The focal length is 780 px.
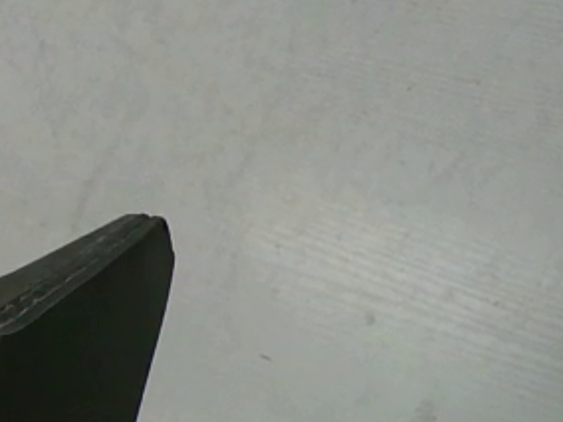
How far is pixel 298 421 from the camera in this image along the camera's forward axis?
39.6cm

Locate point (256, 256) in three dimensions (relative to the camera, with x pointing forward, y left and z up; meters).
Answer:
(0.431, 0.012, -0.024)

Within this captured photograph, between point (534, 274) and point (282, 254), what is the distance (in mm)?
133

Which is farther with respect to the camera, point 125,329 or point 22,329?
point 125,329

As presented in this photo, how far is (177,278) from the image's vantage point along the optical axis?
443 millimetres

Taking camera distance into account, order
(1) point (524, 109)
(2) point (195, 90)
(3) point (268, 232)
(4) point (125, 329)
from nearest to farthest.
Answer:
(4) point (125, 329) → (1) point (524, 109) → (3) point (268, 232) → (2) point (195, 90)

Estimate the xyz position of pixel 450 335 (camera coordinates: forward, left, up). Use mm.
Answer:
(384, -83, -61)

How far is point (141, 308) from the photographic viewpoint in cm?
14.2

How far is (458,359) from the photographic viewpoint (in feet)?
1.243

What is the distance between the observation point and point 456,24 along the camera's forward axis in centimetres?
43.6

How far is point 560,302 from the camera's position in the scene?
370 millimetres

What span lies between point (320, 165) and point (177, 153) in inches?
3.48

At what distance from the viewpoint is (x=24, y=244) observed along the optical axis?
1.581ft

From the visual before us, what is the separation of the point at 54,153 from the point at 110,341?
1.280 ft

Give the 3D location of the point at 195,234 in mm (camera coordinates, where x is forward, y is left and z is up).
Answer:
(448, 46, -12)

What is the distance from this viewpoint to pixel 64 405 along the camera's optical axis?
0.112m

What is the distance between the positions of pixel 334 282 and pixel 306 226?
0.035 metres

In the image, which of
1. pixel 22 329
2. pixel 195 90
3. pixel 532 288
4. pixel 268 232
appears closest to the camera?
pixel 22 329

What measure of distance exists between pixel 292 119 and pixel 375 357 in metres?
0.143

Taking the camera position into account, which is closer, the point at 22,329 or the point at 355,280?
the point at 22,329

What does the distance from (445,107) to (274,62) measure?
0.109m

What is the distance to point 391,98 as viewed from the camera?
1.426 ft

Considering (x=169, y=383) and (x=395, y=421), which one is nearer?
(x=395, y=421)
